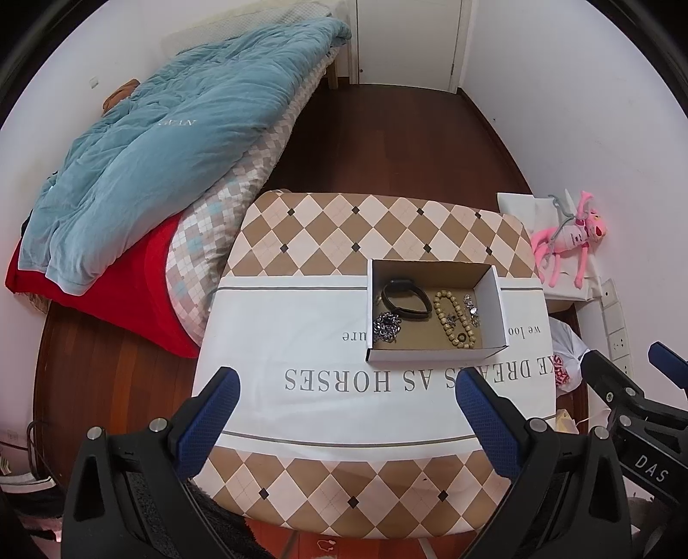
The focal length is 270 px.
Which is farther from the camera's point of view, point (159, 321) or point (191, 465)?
point (159, 321)

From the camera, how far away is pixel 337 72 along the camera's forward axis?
164.7 cm

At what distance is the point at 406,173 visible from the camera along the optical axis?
1.170 meters

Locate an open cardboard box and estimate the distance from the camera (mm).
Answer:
(434,355), 304 mm

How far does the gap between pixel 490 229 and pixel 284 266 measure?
0.386 meters

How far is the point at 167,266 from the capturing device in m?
0.391

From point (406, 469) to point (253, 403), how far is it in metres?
0.224

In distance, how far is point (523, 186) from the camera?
1.058 meters

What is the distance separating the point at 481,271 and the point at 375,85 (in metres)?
2.214

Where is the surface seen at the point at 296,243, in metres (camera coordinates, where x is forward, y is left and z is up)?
(0.441, 0.084, 0.084)

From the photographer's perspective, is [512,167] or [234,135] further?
[512,167]

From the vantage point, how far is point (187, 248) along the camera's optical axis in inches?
16.26

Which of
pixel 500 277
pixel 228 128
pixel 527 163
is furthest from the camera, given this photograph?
pixel 527 163

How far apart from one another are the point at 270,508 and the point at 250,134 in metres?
0.706

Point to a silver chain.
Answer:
(386,327)

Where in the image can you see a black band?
(406, 297)

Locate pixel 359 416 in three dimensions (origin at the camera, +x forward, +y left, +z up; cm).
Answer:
(31.7, -1.8, -16.2)

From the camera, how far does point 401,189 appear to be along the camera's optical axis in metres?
1.121

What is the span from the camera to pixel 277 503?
10.29 inches

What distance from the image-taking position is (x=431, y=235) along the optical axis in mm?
439

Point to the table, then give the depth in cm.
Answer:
(301, 343), 36.4 cm
